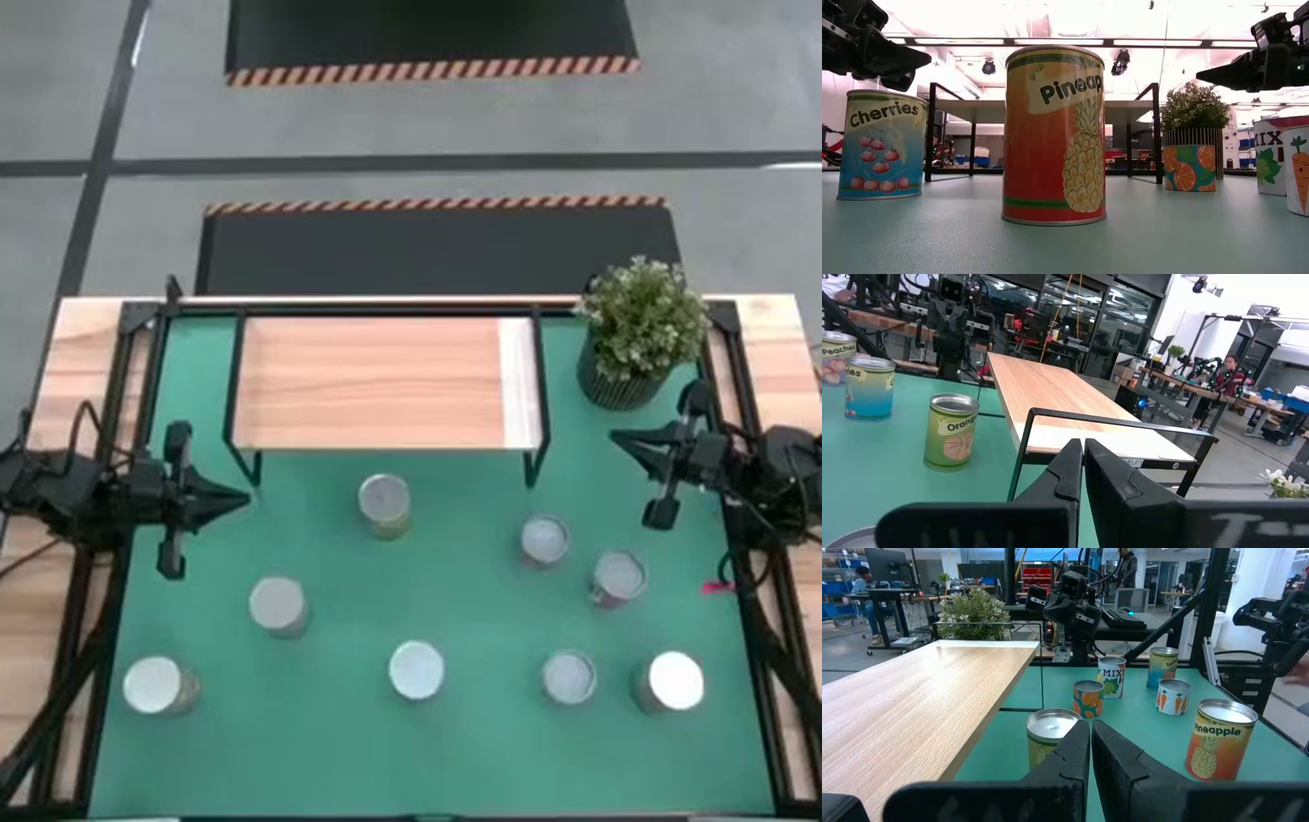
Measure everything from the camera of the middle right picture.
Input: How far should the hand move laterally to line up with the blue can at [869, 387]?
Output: 0.325 m left or so.
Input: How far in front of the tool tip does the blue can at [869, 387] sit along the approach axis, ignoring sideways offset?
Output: Estimated 0.288 m.
